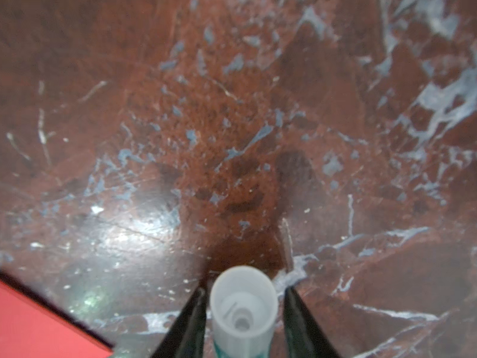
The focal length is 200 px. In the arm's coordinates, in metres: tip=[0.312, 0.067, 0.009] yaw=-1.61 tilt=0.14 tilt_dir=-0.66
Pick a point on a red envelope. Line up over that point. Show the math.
Red envelope: pixel (10, 327)
Going straight down, the gripper lands at: (244, 289)
Offset right in the picture ≈ -0.107 m
Offset up in the picture ≈ -0.010 m
Picture right, in the arm's axes = (cos(yaw), sin(yaw)) = (cos(-1.61), sin(-1.61)) = (-0.039, -0.999)
Picture up, in the arm's axes = (-sin(yaw), cos(yaw)) = (0.999, -0.039)
Move = offset right × picture right + offset up × picture up = -0.107 × (-0.039, -0.999) + (-0.010) × (0.999, -0.039) = (-0.006, 0.107) m
New position = tip + move = (0.312, 0.067) + (-0.006, 0.107) = (0.306, 0.174) m
Distance to move = √((-0.006)² + 0.107²) = 0.107 m
Lined up already (within 0.02 m)? 0.107 ≥ 0.02, so no
